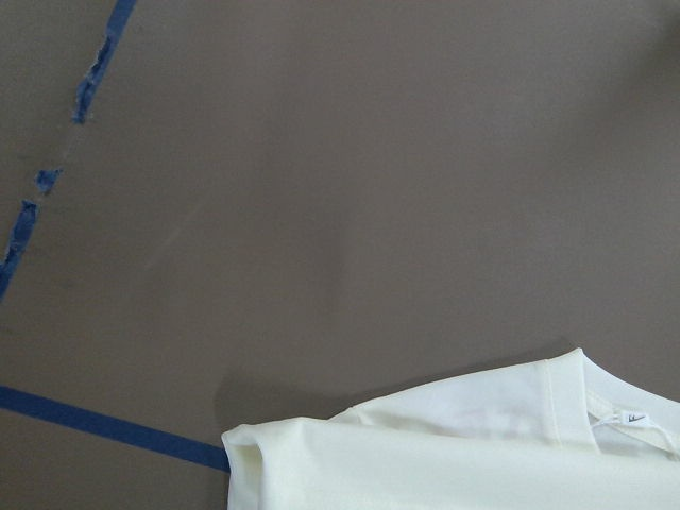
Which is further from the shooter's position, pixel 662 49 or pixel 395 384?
pixel 662 49

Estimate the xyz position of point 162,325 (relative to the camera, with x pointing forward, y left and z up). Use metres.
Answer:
(0.254, 0.092, -0.035)

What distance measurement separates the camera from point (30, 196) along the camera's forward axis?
257 mm

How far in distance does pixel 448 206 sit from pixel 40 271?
222mm

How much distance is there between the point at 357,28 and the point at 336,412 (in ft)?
0.74

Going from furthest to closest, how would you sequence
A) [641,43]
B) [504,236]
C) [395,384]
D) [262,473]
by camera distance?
1. [641,43]
2. [504,236]
3. [395,384]
4. [262,473]

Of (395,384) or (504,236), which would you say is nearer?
(395,384)

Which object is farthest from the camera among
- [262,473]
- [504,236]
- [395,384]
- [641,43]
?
[641,43]

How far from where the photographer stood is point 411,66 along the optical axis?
0.994 ft

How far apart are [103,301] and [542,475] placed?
0.25 metres

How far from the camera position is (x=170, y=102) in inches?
10.92

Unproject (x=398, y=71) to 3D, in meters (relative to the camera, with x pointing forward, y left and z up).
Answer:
(0.301, -0.036, 0.113)

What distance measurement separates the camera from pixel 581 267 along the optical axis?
293mm

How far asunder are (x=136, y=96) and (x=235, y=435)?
19.1 cm

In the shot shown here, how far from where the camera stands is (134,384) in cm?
24.6

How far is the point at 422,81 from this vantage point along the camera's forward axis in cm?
30.2

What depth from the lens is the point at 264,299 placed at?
263 mm

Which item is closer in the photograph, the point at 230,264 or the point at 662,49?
the point at 230,264

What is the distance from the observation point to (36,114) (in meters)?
0.27

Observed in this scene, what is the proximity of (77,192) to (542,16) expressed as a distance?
305 millimetres

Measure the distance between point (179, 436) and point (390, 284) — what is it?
13.4 cm

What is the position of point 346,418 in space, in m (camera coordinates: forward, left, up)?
(0.256, -0.003, -0.083)

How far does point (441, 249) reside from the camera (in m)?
0.28
